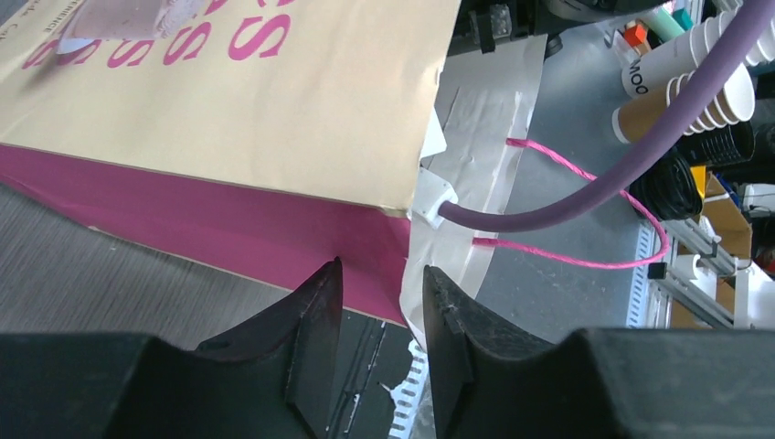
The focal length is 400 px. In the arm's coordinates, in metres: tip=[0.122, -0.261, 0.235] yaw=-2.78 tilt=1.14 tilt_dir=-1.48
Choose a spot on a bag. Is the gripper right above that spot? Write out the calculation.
Bag: pixel (218, 141)
Where the gripper would land: (372, 270)
Error right in the image ~ -0.060 m
Error up in the image ~ 0.043 m
Image right, in the arm's axes = (cos(yaw), sin(yaw)) = (cos(-2.78), sin(-2.78)) = (-0.935, -0.354)
Image up, in the arm's axes = (-sin(yaw), cos(yaw)) = (0.354, -0.935)
Move = error right * image right + error up * image up = -0.060 * (-0.935, -0.354) + 0.043 * (0.354, -0.935) = (0.071, -0.019) m
New position = tip + move = (0.122, -0.261) + (0.071, -0.019) = (0.193, -0.280) m
Distance to move = sqrt(0.071**2 + (-0.019)**2) = 0.073 m
Lined up (within 0.02 m)? 0.073 >= 0.02, so no
